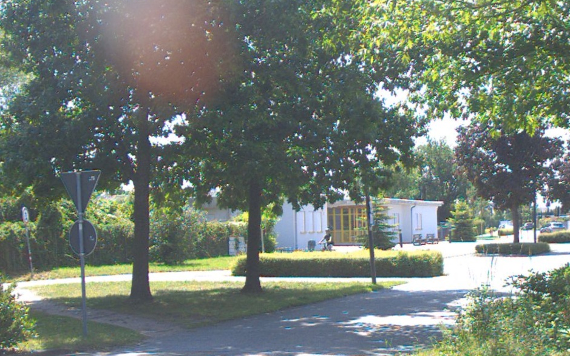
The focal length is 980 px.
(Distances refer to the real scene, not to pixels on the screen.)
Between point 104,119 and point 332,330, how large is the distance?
29.7ft

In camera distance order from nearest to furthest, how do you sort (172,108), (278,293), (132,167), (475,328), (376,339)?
1. (475,328)
2. (376,339)
3. (172,108)
4. (132,167)
5. (278,293)

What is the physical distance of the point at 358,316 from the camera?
19050mm

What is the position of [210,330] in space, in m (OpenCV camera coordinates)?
(-1.34, 2.62, 17.57)

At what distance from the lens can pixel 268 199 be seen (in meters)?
28.3

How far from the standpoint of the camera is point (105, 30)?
801 inches

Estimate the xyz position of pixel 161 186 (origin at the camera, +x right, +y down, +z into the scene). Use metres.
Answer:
(-3.39, 0.22, 27.10)

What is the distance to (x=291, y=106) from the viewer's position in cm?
2374

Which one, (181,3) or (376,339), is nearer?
(376,339)

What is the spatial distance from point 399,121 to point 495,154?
86.8 feet

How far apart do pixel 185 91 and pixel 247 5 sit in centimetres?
337

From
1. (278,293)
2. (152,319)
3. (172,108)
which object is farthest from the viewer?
(278,293)

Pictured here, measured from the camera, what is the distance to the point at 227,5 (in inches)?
718

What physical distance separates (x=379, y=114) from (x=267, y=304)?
484 cm

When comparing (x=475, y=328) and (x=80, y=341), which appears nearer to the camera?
(x=475, y=328)

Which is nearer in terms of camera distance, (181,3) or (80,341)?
(80,341)

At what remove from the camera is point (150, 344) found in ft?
52.2

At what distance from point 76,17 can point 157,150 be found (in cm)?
367

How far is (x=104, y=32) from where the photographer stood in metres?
20.3

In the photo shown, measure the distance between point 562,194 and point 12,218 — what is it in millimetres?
49068

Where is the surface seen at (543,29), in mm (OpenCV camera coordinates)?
(4139, -2271, 15651)

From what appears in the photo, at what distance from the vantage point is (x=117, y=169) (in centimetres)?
2162

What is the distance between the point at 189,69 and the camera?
2048 centimetres
